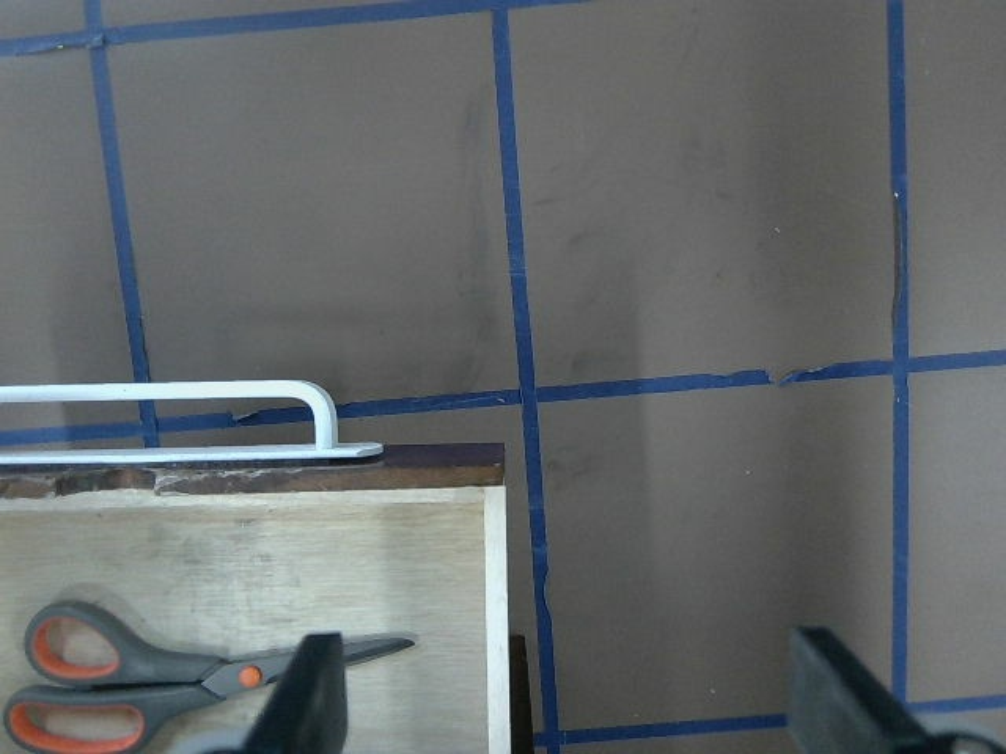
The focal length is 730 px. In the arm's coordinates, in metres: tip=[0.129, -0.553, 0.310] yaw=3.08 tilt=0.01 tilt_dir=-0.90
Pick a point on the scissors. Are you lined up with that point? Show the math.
Scissors: pixel (145, 684)
Going straight down, the gripper lands at: (531, 426)
Offset right in the picture ≈ -0.194 m
Offset up in the picture ≈ -0.106 m
Picture right, in the arm's axes = (cos(yaw), sin(yaw)) = (cos(3.08), sin(3.08)) = (-0.998, 0.062)
Picture up, in the arm's axes = (-sin(yaw), cos(yaw)) = (-0.062, -0.998)
Move = offset right × picture right + offset up × picture up = -0.194 × (-0.998, 0.062) + (-0.106) × (-0.062, -0.998) = (0.200, 0.094) m
Goal = tip + move = (0.129, -0.553) + (0.200, 0.094) = (0.329, -0.459) m
Length of the move = √(0.200² + 0.094²) = 0.221 m
Lined up (within 0.02 m)? 0.221 ≥ 0.02, so no
